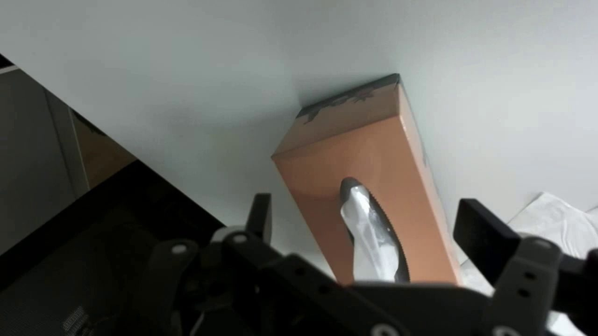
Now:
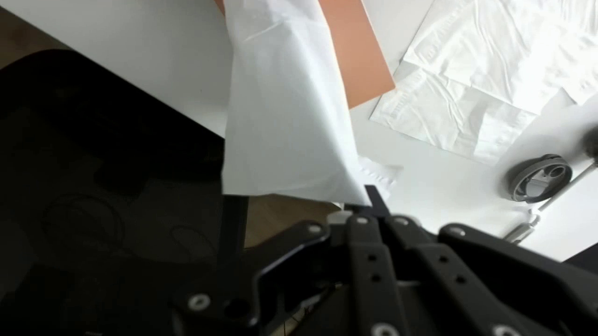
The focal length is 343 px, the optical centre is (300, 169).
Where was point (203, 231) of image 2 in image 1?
out of view
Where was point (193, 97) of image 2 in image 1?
hidden
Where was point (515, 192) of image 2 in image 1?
out of view
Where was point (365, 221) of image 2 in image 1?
on the gripper
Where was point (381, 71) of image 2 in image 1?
hidden
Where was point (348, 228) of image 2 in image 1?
on the gripper
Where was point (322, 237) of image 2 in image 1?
on the gripper
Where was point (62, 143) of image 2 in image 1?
[146, 241]
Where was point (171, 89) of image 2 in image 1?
hidden
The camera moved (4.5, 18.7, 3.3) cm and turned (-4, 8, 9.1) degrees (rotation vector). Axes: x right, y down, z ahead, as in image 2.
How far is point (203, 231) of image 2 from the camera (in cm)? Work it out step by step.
Match in image 1: out of view, so can't triangulate
Depth by eye ≈ 60.2 cm
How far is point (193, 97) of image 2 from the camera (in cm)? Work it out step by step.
Match in image 1: hidden, so can't triangulate
Depth by eye ≈ 48.7 cm
